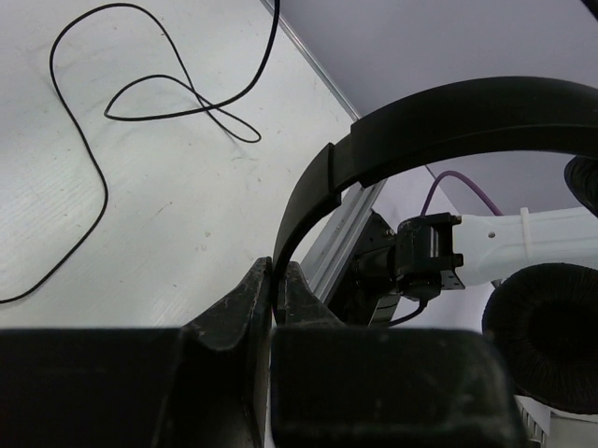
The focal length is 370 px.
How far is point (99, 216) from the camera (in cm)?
32.0
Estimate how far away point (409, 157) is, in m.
0.084
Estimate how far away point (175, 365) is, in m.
0.039
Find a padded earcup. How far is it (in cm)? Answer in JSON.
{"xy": [540, 315], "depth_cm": 17.3}
